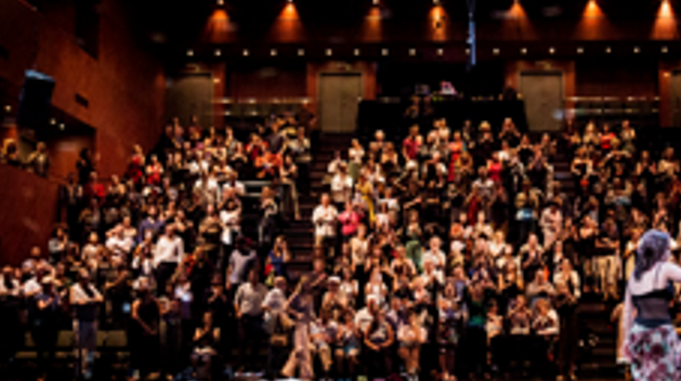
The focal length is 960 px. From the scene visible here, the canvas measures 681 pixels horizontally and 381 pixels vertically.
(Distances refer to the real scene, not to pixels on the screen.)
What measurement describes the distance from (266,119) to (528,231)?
10.7 m

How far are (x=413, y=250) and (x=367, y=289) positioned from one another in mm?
1636

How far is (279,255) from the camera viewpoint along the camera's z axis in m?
15.0

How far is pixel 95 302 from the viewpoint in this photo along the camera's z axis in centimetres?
1392

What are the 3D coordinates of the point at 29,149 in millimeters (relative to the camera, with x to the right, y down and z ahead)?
(-6778, -908, 21616)

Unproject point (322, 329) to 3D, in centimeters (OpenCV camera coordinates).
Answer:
(-24, 194, 1359)

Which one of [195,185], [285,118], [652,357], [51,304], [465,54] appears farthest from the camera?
[465,54]

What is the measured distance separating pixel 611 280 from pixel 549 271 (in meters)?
0.99

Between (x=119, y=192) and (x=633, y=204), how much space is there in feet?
31.2

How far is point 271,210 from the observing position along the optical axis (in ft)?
54.6

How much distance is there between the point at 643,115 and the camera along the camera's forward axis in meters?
25.6

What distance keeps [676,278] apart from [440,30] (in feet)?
67.3

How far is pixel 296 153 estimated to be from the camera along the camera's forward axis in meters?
19.9

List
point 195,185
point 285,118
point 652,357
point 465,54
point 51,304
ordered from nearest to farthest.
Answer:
1. point 652,357
2. point 51,304
3. point 195,185
4. point 285,118
5. point 465,54

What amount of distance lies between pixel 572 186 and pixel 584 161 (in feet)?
2.39

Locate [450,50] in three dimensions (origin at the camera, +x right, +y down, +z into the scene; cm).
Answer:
(310, -393, 2655)

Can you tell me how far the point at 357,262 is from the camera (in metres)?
15.2

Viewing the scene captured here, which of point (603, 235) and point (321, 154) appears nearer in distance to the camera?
point (603, 235)

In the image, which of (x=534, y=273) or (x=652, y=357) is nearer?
(x=652, y=357)

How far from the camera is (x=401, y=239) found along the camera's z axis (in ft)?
52.3

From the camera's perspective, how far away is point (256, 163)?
19.9 meters

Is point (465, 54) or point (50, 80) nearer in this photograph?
point (50, 80)

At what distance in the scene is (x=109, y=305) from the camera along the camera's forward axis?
48.9 feet
